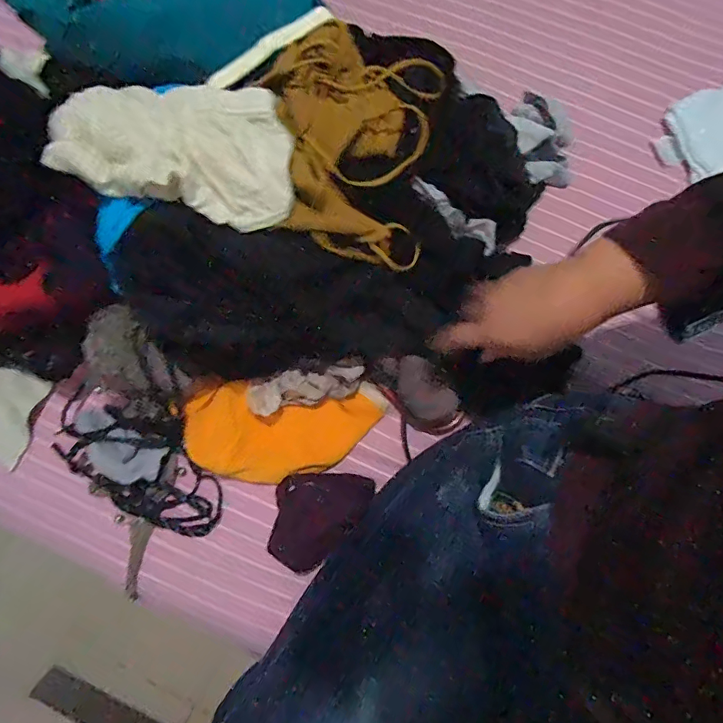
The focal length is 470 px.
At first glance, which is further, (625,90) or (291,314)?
(625,90)

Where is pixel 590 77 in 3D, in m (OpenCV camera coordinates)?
(0.295, -0.367, 0.606)

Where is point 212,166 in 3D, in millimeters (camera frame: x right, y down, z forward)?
(-116, -152, 366)

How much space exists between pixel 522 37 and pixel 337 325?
472 millimetres

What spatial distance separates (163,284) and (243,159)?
0.508ft

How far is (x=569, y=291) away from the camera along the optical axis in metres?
0.331

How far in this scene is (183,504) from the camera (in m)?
0.509

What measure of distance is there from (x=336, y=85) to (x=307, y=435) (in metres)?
0.348

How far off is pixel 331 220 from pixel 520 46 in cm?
42.4

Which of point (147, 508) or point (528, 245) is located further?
point (528, 245)

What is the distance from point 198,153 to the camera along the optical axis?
0.368m

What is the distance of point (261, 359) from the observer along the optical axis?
19.44 inches

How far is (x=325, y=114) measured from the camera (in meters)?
0.426

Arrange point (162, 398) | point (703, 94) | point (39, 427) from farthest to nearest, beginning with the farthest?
1. point (703, 94)
2. point (39, 427)
3. point (162, 398)

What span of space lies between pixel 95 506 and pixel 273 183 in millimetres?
406

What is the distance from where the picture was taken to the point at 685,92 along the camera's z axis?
592mm

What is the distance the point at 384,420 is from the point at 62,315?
341mm

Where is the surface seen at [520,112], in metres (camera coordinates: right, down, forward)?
(0.185, -0.290, 0.546)

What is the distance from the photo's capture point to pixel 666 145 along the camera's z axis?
0.578 metres

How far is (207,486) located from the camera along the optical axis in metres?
0.517

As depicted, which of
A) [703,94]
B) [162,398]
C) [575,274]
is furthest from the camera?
[703,94]

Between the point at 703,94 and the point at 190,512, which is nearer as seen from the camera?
the point at 190,512

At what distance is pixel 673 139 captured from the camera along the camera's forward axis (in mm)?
576
